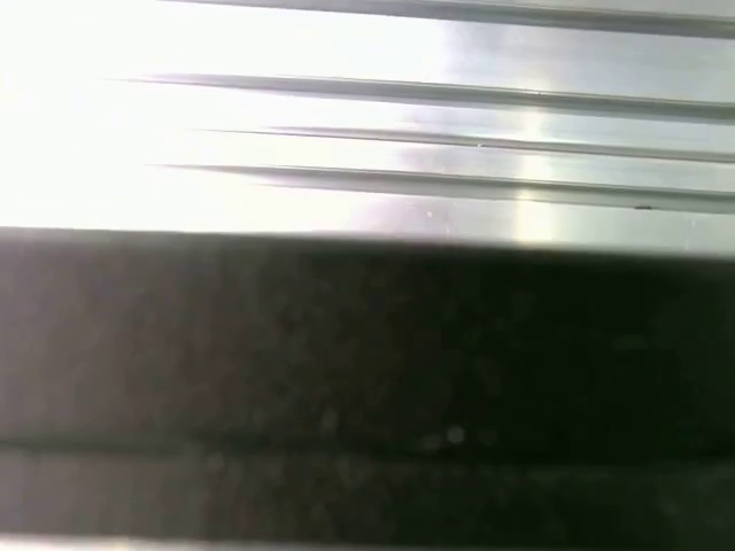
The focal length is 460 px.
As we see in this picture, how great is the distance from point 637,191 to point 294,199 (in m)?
0.15

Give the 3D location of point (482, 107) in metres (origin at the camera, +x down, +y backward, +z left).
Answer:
(-0.075, -0.197, -0.051)

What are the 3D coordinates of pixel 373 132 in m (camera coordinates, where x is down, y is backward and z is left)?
(-0.064, -0.196, -0.004)

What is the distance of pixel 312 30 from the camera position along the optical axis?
0.20 metres

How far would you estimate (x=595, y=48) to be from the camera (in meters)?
0.20

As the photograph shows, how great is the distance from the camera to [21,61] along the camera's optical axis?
0.631 ft

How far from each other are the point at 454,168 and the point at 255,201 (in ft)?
0.28

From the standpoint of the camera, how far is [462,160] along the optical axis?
0.20 meters

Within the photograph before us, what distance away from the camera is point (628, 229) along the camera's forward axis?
0.635 ft

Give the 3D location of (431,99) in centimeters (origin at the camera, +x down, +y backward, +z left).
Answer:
(-7.8, -19.7, -2.9)

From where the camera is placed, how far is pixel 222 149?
193 mm

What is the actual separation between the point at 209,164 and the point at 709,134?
218mm

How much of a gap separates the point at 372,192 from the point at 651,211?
121mm

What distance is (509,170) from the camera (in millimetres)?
197

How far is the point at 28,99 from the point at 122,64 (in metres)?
0.04

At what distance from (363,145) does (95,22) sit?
12.7cm

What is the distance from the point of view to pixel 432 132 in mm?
196

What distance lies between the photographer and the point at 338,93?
7.71 inches
